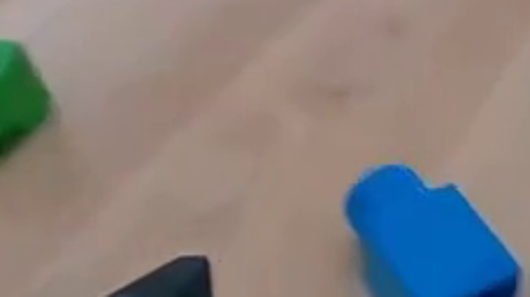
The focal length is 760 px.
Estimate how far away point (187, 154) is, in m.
0.282
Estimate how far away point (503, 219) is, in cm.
25.9
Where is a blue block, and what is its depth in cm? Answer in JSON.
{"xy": [431, 265], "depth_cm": 20.7}
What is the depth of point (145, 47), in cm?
32.6
